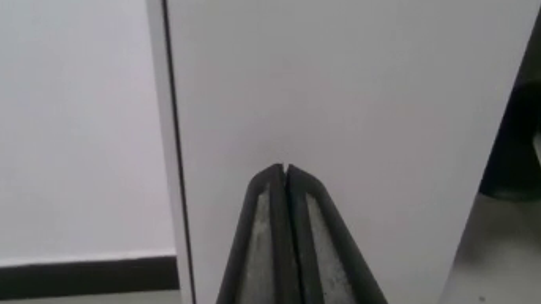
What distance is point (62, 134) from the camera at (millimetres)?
Roughly 676 millimetres
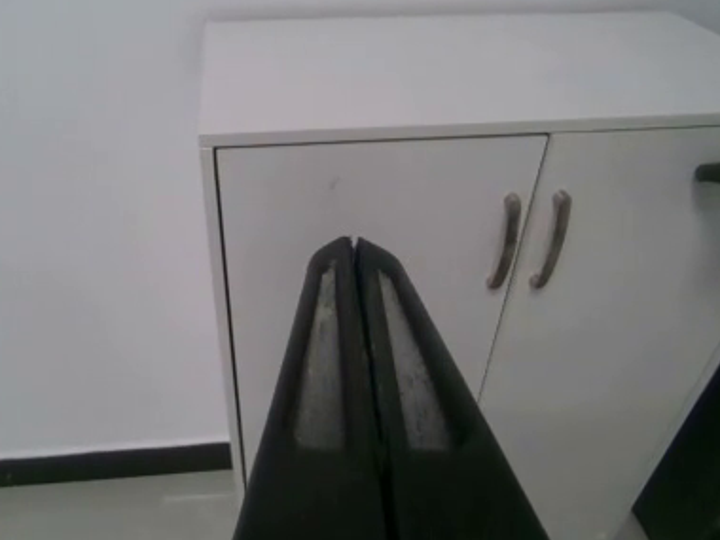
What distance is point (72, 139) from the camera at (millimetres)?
Roughly 703 millimetres
